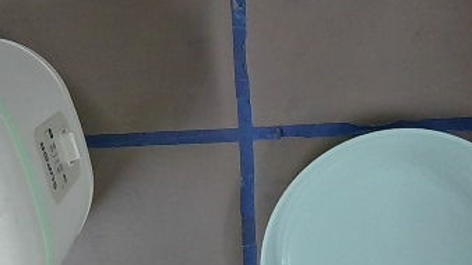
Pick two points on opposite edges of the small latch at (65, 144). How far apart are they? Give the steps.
Real span ≈ 2.2 cm
Edges: (61, 131), (73, 164)
Span in the image = √((73 - 61)² + (164 - 131)²) = 35 px
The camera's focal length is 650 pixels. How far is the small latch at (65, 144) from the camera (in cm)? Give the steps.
Distance = focal length × real span / span in the image = 650 × 2.2 / 35 = 40.9 cm
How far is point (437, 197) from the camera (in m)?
0.473
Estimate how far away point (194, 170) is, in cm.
47.7
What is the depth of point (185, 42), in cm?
46.2
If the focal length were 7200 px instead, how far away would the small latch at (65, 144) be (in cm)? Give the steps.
Distance = focal length × real span / span in the image = 7200 × 2.2 / 35 = 452.6 cm
